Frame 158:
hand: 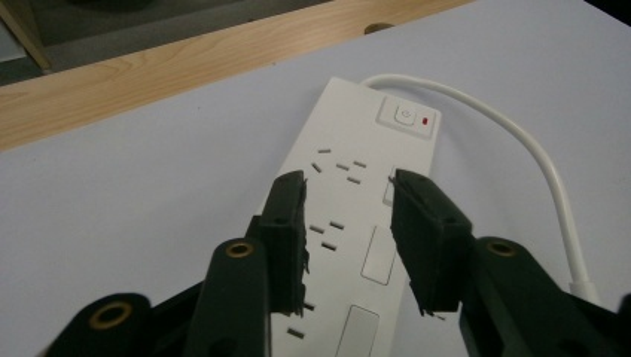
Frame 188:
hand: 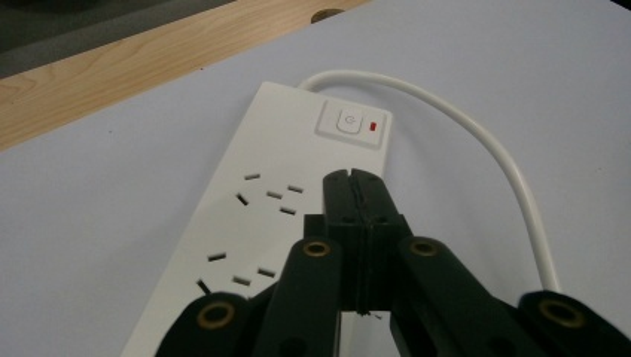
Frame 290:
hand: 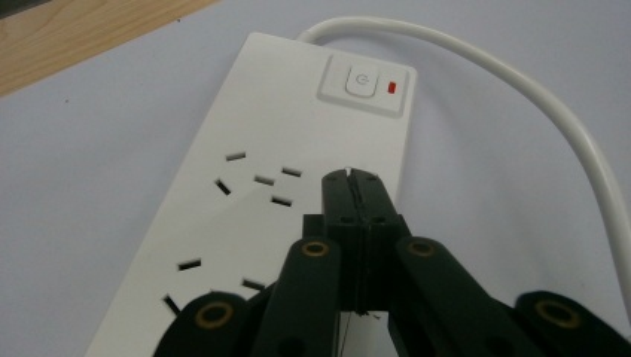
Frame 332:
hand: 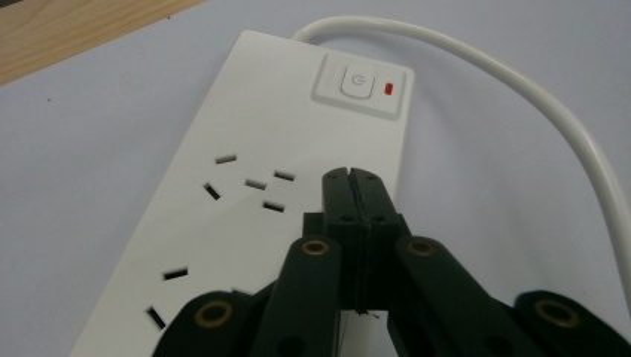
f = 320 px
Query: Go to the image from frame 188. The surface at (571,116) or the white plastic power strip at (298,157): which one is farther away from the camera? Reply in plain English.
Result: The surface at (571,116) is further away.
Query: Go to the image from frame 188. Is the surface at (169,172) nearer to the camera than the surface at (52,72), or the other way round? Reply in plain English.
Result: The surface at (169,172), by the look of it.
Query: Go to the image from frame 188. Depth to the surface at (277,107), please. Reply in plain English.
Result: Depth: 19.1 centimetres.
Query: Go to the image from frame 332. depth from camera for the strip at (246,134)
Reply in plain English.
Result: Maybe 12.7 centimetres.
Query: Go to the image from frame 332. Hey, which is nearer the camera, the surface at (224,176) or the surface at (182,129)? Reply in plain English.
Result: Should be the surface at (224,176).
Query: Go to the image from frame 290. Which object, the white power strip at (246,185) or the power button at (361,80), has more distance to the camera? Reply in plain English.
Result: I'd go with the power button.
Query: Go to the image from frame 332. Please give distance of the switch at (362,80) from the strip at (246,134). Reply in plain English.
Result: My estimate is 5.5 centimetres.
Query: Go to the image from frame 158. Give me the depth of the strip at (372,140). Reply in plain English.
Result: That's 20.7 centimetres.
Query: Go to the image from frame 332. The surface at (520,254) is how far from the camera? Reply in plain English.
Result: That's 13.8 centimetres.
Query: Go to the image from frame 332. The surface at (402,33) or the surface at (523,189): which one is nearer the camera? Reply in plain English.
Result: The surface at (523,189) is the nearer one.
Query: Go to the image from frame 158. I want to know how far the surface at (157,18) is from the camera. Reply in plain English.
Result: The depth is 142.4 centimetres.
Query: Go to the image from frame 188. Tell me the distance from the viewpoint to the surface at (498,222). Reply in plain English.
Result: 19.0 centimetres or so.
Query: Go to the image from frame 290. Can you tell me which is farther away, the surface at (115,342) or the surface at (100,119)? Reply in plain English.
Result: The surface at (100,119).
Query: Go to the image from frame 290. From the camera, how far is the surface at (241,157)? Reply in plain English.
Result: It's 12.8 centimetres away.
